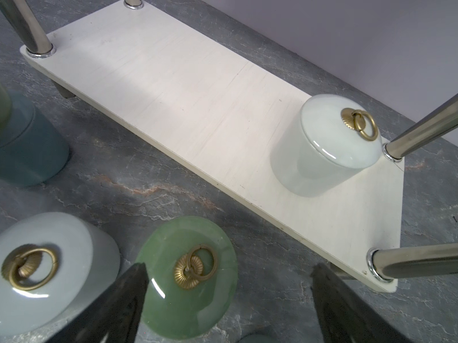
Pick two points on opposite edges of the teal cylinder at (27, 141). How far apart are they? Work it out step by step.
Physical span ≈ 7.8 cm
Endpoints: (4, 180), (44, 116)
Span in pixels = √((44 - 4)² + (180 - 116)²) = 75 px
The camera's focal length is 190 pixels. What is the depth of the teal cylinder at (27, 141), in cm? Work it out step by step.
Depth = focal length × physical span / span in pixels = 190 × 7.8 / 75 = 19.8 cm
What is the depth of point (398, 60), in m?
0.378
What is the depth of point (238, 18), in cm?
47.5
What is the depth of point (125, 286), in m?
0.078
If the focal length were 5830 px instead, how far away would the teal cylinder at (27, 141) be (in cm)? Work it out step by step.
Depth = focal length × physical span / span in pixels = 5830 × 7.8 / 75 = 606.3 cm
